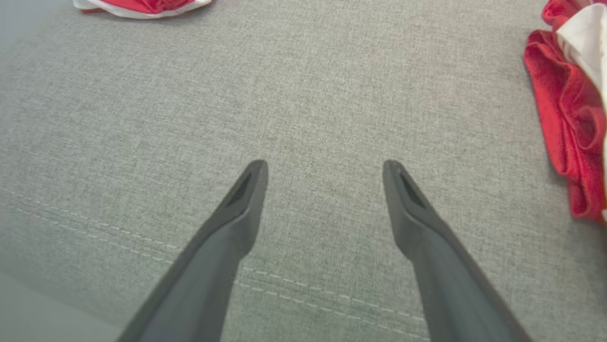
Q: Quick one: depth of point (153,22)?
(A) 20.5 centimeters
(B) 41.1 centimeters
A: (A)
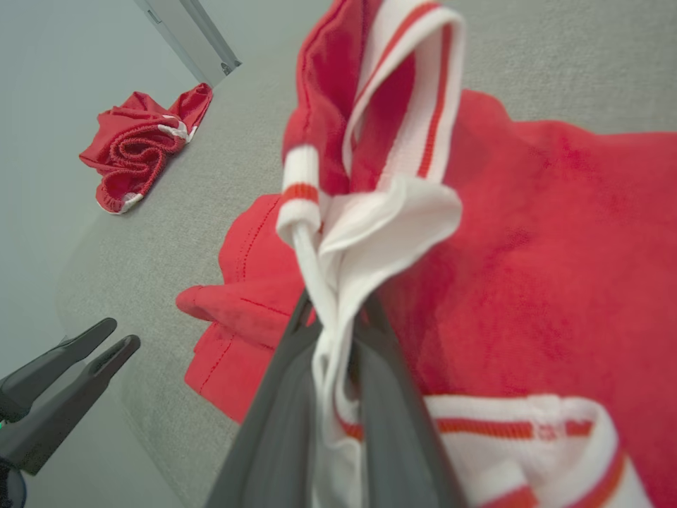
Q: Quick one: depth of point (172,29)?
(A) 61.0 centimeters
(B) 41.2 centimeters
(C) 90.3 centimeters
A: (C)
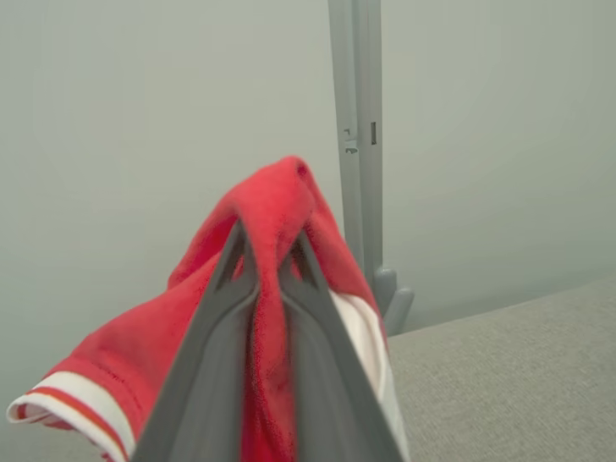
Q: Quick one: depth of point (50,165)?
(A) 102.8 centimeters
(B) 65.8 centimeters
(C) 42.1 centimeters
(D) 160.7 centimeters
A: (C)
